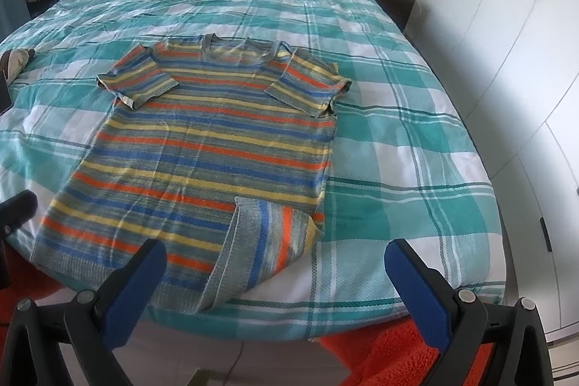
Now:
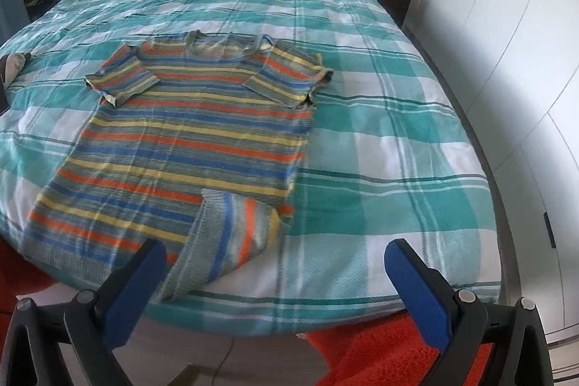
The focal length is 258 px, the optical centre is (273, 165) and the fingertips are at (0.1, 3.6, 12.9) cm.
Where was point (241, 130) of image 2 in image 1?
[268, 138]
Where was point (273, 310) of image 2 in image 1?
[308, 314]
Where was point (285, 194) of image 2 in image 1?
[316, 202]
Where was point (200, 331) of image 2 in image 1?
[230, 339]
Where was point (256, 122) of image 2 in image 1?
[281, 130]
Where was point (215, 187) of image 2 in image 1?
[247, 194]
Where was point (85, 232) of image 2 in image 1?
[108, 241]
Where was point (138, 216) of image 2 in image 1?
[167, 224]
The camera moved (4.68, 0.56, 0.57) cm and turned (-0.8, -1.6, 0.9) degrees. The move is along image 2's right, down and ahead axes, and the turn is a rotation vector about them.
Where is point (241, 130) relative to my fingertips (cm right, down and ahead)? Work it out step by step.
Match in image 1: (268, 138)
Lens distortion: small
Without the rotation = (268, 138) rotated by (0.8, 1.6, -0.9) degrees = (275, 134)
Parallax in x = 275 - 241 = 34 px
Pixels from centre = 275 - 273 = 2 px
Depth = (focal length * move right - pixels from centre * move ahead) / parallax = (258 * 4.68 - 2 * 0.57) / 34 = (1207.44 - 1.14) / 34 = 1206.3 / 34 = 35.5 cm
Right of the camera = (x - centre x) * depth / focal length = (241 - 273) * 35.5 / 258 = -4.4 cm
Down from the camera = (y - centre y) * depth / focal length = (130 - 165) * 35.5 / 258 = -4.8 cm
From the fingertips = (right, down, depth) - fingertips = (-4.4, -4.8, 35.5) - (0.1, 3.6, 12.9) = (-4.5, -8.4, 22.6) cm
Would closing now pinch that exact spot? no
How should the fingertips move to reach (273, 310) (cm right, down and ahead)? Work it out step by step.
Match in image 1: (308, 314)
Lens distortion: too large to triangulate
Depth by eye ~ 23.7 cm
Right of the camera ~ 0.0 cm
Down from the camera ~ 15.1 cm
From the fingertips = (right, down, depth) - fingertips = (0.0, 15.1, 23.7) - (0.1, 3.6, 12.9) = (-0.1, 11.5, 10.8) cm
Would closing now pinch that exact spot? no
